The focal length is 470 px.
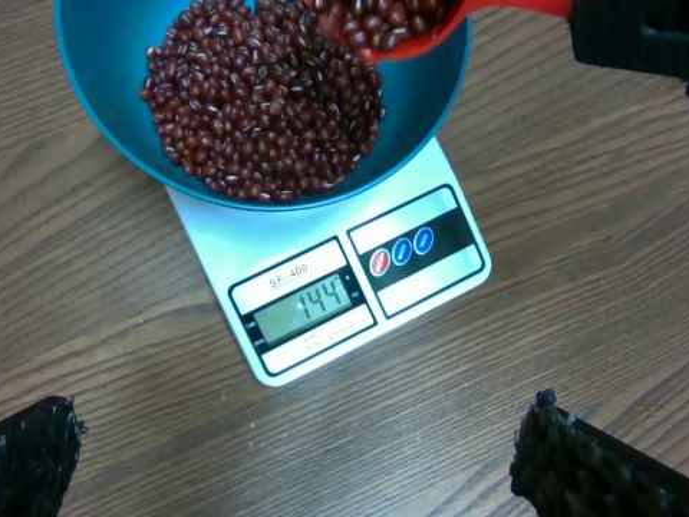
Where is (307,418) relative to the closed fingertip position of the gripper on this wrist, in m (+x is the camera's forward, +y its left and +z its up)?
(0.175, 0.013, -0.059)

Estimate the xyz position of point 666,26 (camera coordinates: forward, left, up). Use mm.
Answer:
(111, -73, 53)

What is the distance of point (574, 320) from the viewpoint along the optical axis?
11.95 inches

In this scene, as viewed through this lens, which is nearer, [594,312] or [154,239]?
[154,239]

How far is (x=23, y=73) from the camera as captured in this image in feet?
0.862

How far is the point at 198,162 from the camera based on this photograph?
220 millimetres

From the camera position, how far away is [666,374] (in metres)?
0.310

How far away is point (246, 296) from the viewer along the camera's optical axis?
25.1 centimetres

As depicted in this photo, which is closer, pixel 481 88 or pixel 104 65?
pixel 104 65

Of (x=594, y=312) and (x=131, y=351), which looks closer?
(x=131, y=351)

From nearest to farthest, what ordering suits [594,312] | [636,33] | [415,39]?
1. [636,33]
2. [415,39]
3. [594,312]

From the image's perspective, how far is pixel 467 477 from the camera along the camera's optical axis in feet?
0.924

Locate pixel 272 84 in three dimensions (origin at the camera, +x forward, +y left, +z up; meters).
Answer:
(0.226, 0.036, 0.085)

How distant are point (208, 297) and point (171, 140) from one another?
9.3 cm

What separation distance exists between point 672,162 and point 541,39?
4.72 inches

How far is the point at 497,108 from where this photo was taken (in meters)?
0.310

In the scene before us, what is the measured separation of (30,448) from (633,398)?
0.332 meters

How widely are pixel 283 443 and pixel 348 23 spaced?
0.219 m

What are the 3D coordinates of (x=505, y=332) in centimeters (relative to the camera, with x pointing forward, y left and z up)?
(29.5, -9.8, -4.6)

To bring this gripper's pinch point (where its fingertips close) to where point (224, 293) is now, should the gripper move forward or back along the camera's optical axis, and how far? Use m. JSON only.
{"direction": "forward", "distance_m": 0.154}

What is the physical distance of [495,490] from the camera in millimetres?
284

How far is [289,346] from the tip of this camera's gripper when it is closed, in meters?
0.163

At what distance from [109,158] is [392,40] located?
0.195 metres

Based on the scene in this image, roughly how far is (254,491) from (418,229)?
17.6 centimetres

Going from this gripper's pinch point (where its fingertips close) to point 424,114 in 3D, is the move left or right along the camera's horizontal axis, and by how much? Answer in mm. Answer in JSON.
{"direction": "right", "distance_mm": 44}

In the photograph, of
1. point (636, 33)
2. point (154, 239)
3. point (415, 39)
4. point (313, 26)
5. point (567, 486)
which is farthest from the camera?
point (154, 239)

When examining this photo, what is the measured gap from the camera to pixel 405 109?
235 mm
